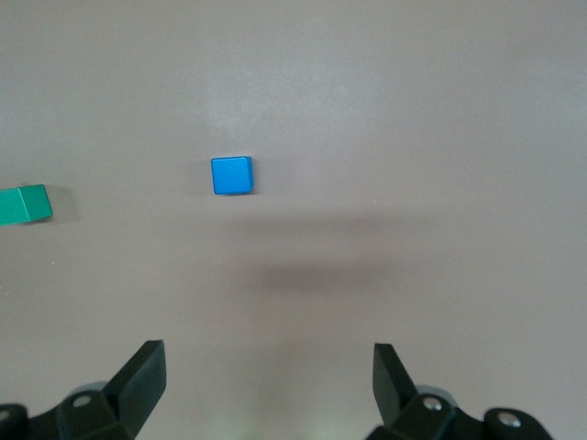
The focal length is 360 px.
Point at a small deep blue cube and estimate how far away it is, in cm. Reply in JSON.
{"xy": [231, 171], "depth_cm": 48.7}
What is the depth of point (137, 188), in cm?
53.9
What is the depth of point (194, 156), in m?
0.529
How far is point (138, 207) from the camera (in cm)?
54.5
